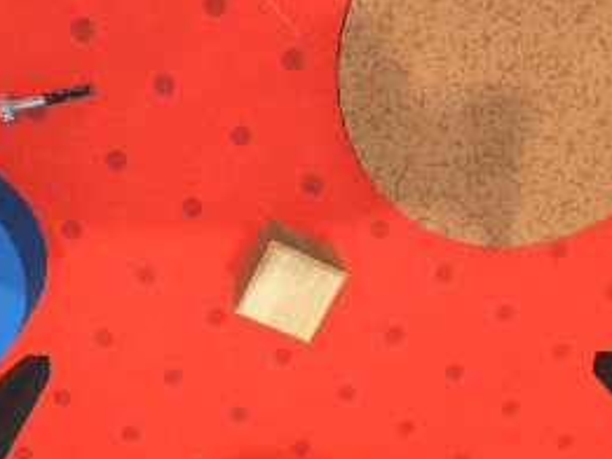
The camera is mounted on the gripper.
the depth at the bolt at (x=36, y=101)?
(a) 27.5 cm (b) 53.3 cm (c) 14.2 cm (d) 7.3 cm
c
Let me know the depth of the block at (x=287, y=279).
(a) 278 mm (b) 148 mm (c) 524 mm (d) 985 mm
b
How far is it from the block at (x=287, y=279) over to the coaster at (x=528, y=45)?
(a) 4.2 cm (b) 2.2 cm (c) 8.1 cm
c
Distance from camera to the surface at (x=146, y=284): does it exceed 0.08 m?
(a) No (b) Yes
b
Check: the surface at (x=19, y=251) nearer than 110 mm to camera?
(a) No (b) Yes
a
